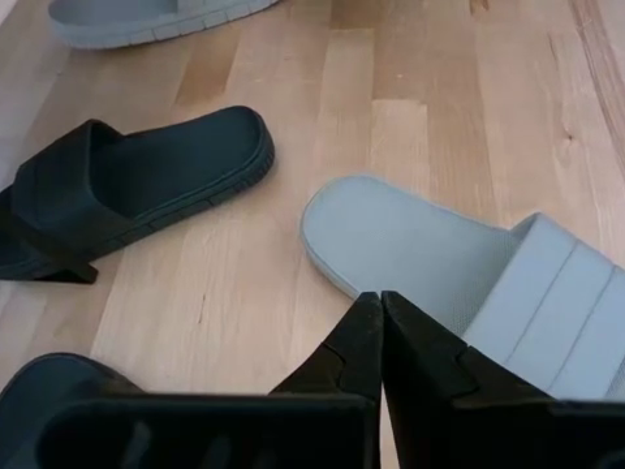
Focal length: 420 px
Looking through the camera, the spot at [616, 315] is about 8.4 inches away.
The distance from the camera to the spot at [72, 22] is 17.2 inches.
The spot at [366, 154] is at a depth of 13.8 inches.
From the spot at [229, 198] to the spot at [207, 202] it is 0.7 inches.
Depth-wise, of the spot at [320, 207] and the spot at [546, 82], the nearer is the spot at [320, 207].
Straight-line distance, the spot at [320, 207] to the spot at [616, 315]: 7.2 inches.
